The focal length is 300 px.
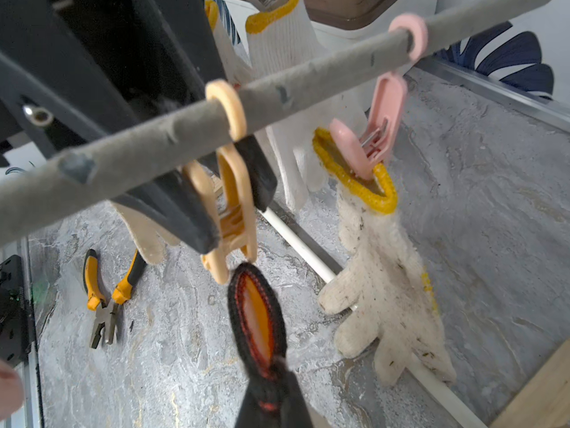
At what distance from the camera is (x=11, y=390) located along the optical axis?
84 mm

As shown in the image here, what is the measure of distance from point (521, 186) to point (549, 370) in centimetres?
18.6

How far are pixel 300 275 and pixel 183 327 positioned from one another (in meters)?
0.158

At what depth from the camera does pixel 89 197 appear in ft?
0.206

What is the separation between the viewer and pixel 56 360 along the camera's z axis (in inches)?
15.61

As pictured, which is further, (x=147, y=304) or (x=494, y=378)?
(x=147, y=304)

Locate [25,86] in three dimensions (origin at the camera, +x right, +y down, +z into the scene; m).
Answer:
(-0.067, -0.031, 0.075)

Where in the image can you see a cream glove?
[379, 272]

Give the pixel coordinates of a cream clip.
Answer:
[231, 216]

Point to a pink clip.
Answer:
(365,143)

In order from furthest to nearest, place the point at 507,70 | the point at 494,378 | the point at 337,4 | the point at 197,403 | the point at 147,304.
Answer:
the point at 507,70 → the point at 147,304 → the point at 337,4 → the point at 197,403 → the point at 494,378

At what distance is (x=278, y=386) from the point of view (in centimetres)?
8.2

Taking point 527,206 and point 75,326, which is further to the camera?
point 75,326

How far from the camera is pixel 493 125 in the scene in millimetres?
406

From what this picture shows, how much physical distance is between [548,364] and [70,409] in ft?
1.681

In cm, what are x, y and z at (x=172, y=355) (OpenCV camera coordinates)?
(-13.7, 16.0, 35.5)

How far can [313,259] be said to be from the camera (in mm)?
360

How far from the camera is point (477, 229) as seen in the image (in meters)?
0.343

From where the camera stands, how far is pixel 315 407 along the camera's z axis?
11.58 inches

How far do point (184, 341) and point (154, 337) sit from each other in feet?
0.146
